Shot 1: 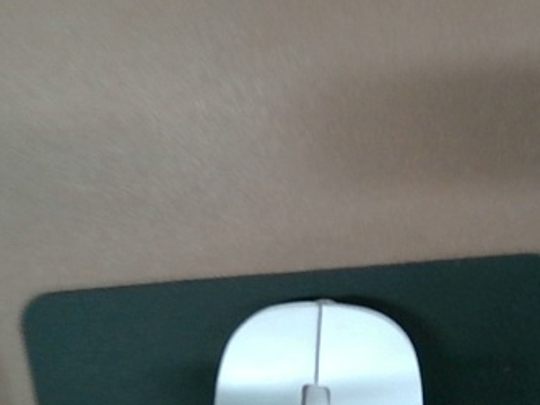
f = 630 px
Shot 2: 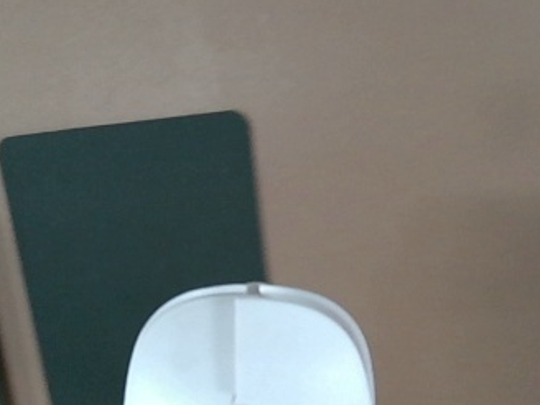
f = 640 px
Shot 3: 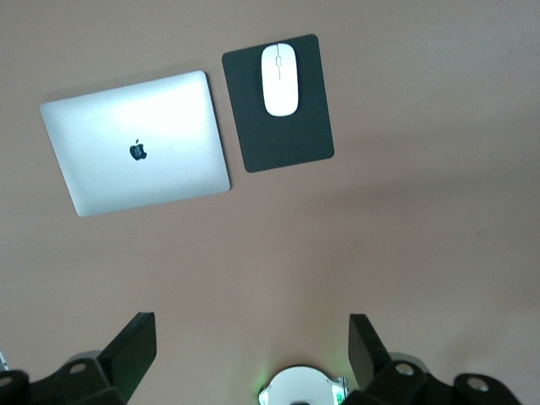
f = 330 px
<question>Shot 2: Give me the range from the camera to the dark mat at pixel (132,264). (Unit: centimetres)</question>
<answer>Around 39.1 centimetres.</answer>
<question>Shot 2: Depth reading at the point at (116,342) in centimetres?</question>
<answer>I'd estimate 40.3 centimetres.</answer>
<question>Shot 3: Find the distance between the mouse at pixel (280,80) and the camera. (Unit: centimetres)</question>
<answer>54.2 centimetres or so.</answer>
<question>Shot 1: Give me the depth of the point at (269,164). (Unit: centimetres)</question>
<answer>I'd say 18.0 centimetres.</answer>
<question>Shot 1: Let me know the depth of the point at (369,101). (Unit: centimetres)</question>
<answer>The point at (369,101) sits about 17.2 centimetres away.</answer>
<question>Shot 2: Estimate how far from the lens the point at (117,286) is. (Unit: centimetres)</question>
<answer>Somewhere near 39.6 centimetres.</answer>
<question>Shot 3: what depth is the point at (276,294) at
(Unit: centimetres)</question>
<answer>Roughly 67.1 centimetres.</answer>
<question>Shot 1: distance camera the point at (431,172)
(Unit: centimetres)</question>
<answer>The point at (431,172) sits about 17.0 centimetres away.</answer>
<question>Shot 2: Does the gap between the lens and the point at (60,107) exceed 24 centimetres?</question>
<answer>yes</answer>
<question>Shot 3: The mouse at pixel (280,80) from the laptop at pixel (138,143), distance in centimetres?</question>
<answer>Straight line: 27.4 centimetres.</answer>
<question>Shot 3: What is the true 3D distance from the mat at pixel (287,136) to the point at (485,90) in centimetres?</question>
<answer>Around 34.6 centimetres, point to point.</answer>
